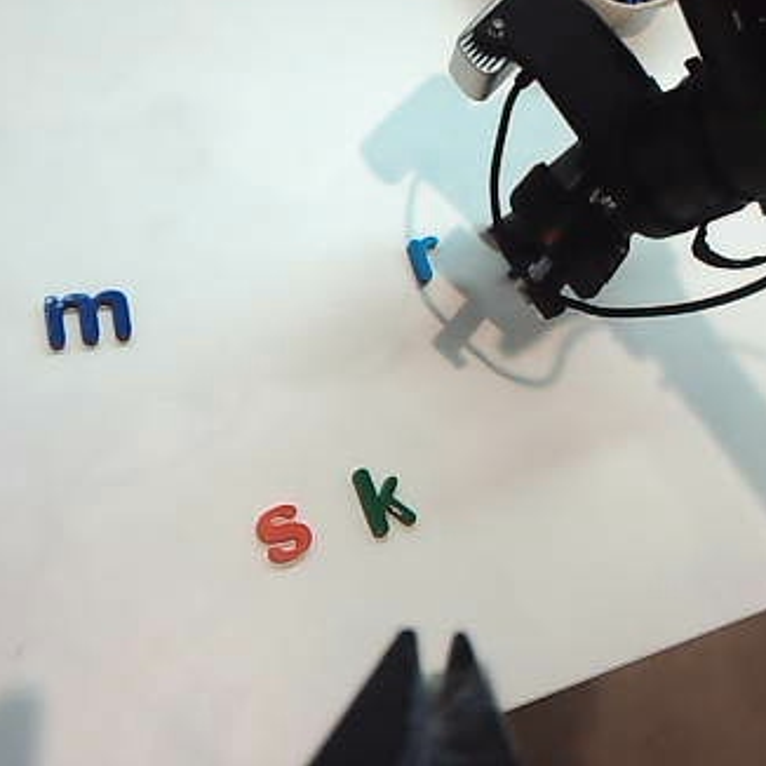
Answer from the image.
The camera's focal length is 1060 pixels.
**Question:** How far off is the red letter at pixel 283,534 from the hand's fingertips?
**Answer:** Around 15.4 in.

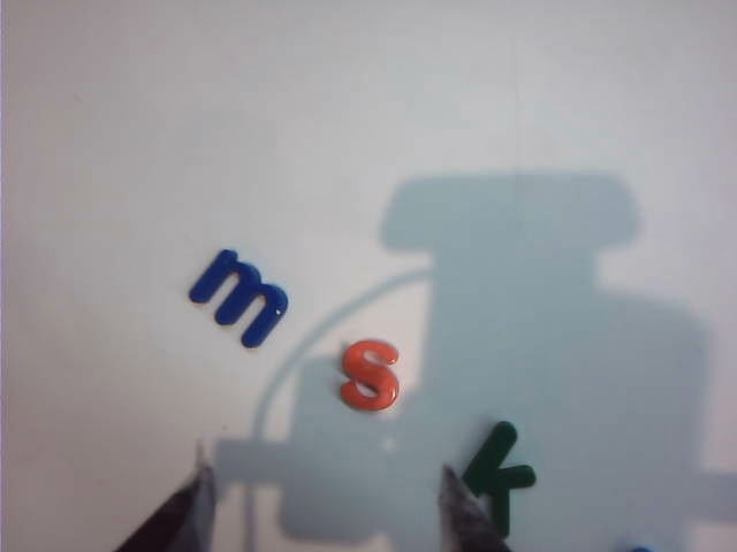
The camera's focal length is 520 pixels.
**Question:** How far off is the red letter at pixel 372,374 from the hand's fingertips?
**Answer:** Around 3.3 in.

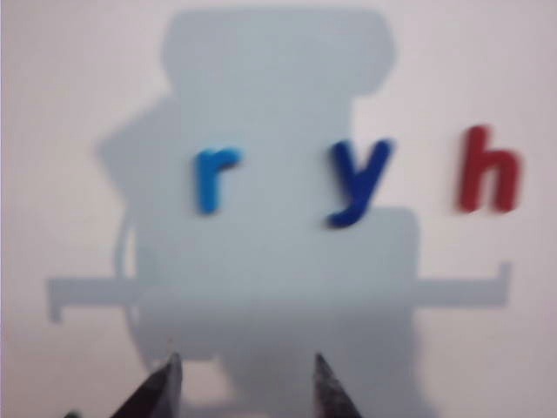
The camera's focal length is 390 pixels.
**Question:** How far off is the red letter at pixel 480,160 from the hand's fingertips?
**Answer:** Around 4.5 in.

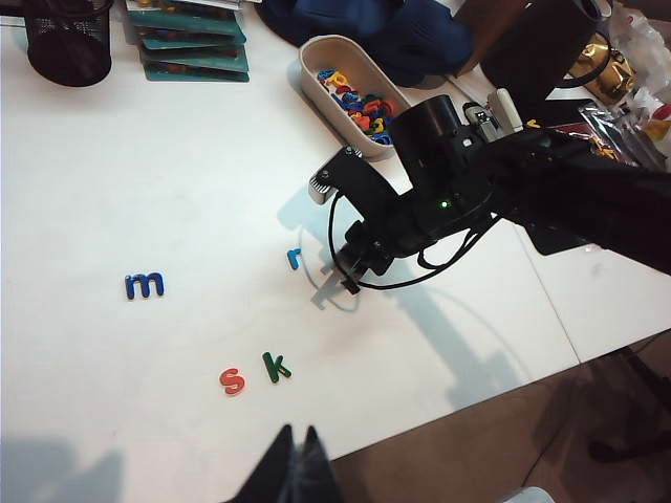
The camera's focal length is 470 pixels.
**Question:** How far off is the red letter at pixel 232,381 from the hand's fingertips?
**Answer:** Around 15.4 in.

